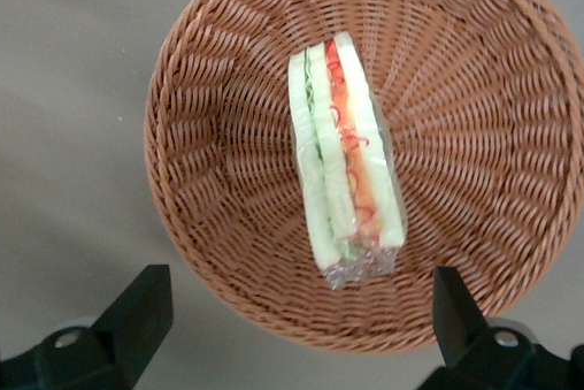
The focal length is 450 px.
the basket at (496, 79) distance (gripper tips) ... 0.218 m
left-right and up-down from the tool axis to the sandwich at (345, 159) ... right by 0.016 m / up by 0.023 m
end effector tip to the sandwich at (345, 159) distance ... 0.089 m
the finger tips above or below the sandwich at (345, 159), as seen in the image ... below
